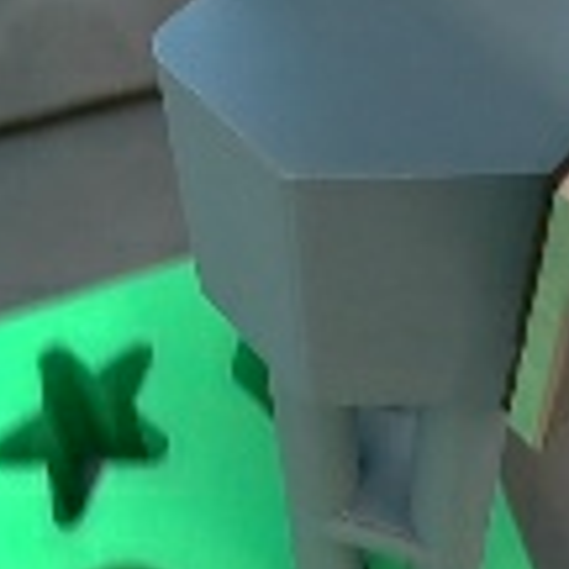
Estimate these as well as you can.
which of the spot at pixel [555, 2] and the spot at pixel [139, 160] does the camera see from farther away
The spot at pixel [139, 160].
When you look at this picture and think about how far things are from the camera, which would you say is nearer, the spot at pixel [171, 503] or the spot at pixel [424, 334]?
The spot at pixel [424, 334].
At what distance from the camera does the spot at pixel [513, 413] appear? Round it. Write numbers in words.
Eighteen centimetres.
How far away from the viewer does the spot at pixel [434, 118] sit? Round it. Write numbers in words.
Sixteen centimetres.
